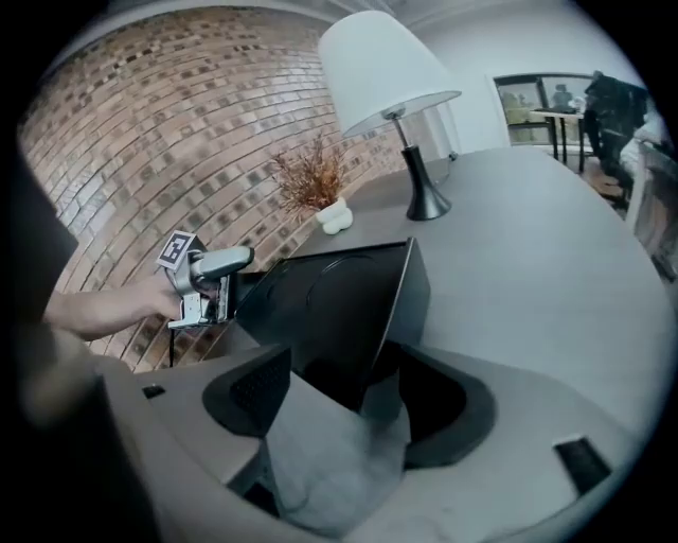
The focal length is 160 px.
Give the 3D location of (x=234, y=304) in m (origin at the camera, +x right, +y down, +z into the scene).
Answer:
(-0.184, 0.063, 0.245)

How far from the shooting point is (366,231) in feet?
1.242

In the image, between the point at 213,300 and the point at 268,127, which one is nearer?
the point at 213,300

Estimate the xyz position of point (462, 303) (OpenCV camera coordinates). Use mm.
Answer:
(132, 38, 145)

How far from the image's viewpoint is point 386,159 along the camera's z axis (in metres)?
1.117

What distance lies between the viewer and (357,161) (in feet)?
2.932

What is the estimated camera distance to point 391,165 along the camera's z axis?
1172 mm

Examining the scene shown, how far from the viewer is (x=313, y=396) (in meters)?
0.153

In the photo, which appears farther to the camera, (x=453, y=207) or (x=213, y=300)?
(x=453, y=207)

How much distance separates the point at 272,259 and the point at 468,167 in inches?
29.79

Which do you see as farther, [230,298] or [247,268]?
[247,268]

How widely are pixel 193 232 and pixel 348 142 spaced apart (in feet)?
3.090

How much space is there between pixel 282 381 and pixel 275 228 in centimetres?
61.8

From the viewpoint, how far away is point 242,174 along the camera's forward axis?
0.488 meters

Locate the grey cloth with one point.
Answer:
[328,467]

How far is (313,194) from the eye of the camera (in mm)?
384

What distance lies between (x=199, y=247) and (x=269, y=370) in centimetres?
25.7

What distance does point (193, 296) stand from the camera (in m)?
0.181
